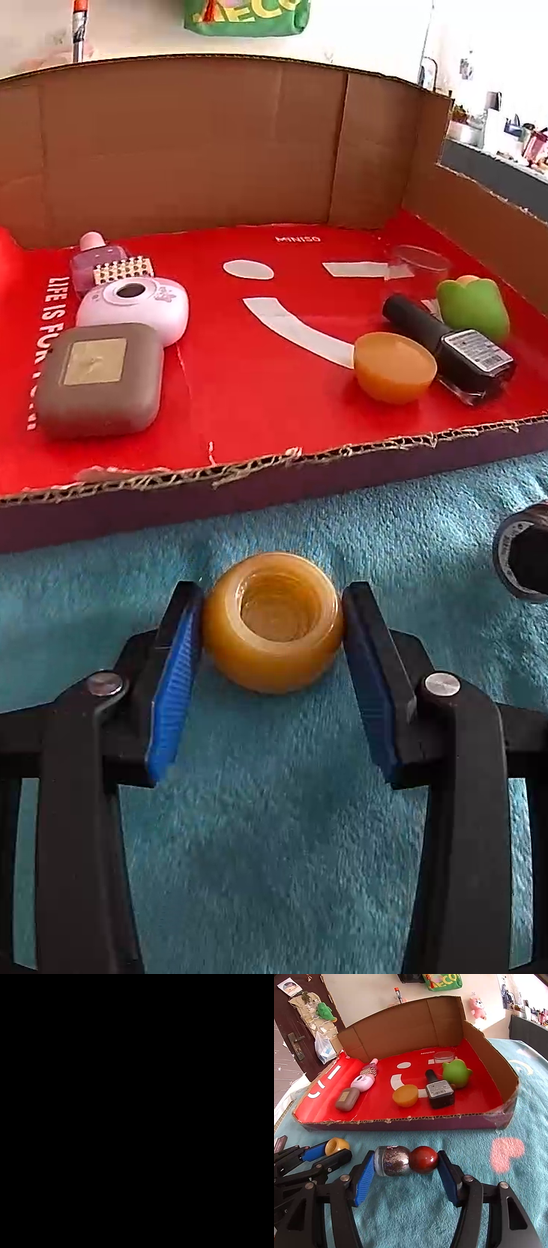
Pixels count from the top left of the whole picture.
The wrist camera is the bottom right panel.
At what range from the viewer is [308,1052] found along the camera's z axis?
2.350 ft

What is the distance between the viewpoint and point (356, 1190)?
6.1 cm

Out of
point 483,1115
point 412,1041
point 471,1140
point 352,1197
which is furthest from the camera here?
point 412,1041

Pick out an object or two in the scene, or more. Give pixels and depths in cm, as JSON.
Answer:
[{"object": "glitter bottle", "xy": [406, 1161], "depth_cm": 10.3}]

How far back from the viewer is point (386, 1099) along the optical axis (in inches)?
8.32

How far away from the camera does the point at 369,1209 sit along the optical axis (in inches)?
4.01

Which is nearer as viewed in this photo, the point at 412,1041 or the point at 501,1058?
the point at 501,1058

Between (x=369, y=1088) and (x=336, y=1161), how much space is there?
165mm

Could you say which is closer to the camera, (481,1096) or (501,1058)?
(501,1058)

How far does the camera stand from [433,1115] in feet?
0.538

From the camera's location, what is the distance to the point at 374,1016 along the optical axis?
261mm

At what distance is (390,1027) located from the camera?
28.3 centimetres

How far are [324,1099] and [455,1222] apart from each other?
0.327 meters

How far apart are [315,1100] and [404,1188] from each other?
0.918 feet

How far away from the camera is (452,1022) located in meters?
0.249

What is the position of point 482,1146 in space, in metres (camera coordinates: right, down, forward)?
(0.078, 0.036, 0.120)

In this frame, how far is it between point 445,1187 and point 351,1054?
42.2 cm

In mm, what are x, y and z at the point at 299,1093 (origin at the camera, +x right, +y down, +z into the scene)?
(-718, -131, 603)
